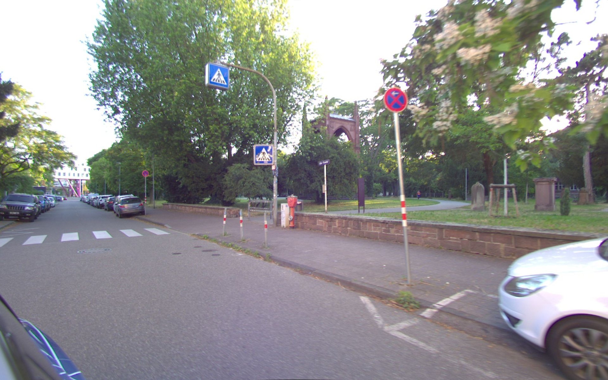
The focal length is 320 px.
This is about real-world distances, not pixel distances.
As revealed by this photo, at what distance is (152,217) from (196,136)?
23.4 feet

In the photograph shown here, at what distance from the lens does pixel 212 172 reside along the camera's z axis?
22876 mm

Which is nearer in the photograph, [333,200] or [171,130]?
[171,130]

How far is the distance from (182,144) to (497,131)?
2513 centimetres

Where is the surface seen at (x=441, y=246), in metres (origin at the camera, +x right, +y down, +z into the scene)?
(3.40, 1.34, 7.54)

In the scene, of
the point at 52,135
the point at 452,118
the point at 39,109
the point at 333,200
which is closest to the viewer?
the point at 452,118

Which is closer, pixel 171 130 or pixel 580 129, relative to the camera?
pixel 580 129

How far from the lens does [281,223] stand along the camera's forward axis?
500 inches

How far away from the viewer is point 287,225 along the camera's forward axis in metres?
12.6

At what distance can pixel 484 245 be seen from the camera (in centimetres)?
676

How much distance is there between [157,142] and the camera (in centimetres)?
2411

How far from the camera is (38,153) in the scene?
38208 millimetres

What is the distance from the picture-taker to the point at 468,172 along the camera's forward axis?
45.7 meters

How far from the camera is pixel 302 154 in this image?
2580 centimetres

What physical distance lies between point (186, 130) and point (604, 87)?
25342mm

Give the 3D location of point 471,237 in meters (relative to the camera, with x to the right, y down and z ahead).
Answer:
(3.83, 1.05, 7.01)

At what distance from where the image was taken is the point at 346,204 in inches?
1181

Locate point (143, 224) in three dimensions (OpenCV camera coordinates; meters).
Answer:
(-8.98, 1.98, 18.26)

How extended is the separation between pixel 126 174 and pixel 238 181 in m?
35.2

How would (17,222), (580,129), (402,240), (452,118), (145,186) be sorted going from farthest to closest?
(145,186)
(17,222)
(402,240)
(452,118)
(580,129)

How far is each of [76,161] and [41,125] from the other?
21.1 ft

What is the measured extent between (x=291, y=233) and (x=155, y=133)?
18498 millimetres
